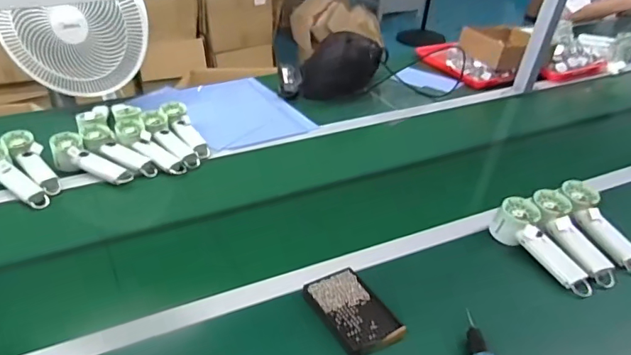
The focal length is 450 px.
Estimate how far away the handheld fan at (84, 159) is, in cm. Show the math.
Endpoints: (54, 134), (124, 184)
True size ≈ 18.6 cm
Size in pixels = √((124 - 54)² + (184 - 134)²) = 86 px
Distance from the camera = focal length · true size / size in pixels = 450 · 18.6 / 86 = 97.3 cm
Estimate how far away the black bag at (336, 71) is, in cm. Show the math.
Endpoints: (300, 66), (380, 66)
True size ≈ 22.8 cm
Size in pixels = 380 - 300 = 80 px
Distance from the camera = focal length · true size / size in pixels = 450 · 22.8 / 80 = 128.2 cm
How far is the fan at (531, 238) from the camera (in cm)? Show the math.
Endpoints: (492, 217), (592, 288)
True size ≈ 20.9 cm
Size in pixels = √((592 - 492)² + (288 - 217)²) = 123 px
Distance from the camera = focal length · true size / size in pixels = 450 · 20.9 / 123 = 76.5 cm
